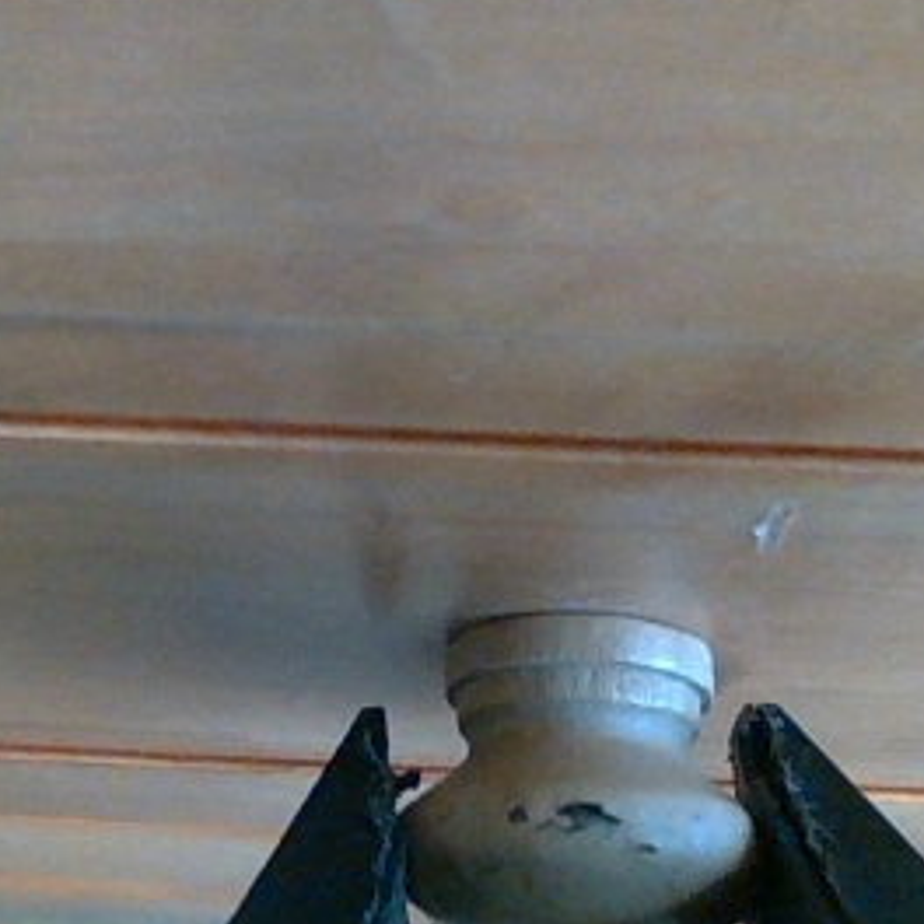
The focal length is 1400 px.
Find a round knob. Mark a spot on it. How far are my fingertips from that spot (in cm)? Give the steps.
Where the fingertips would meet: pixel (531, 754), depth ~ 10.0 cm
Round knob: pixel (572, 845), depth ~ 8.2 cm
Forward = object depth - fingertip depth = 8.2 - 10.0 = -1.8 cm
Right of the fingertips ~ 0.1 cm
Down from the fingertips ~ 0.1 cm
Straight-line distance = sqrt(forward**2 + right**2 + down**2) = sqrt((-1.8)**2 + 0.1**2 + 0.1**2) = 1.8 cm
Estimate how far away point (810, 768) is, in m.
0.082
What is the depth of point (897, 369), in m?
0.065
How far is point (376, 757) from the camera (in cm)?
8.4
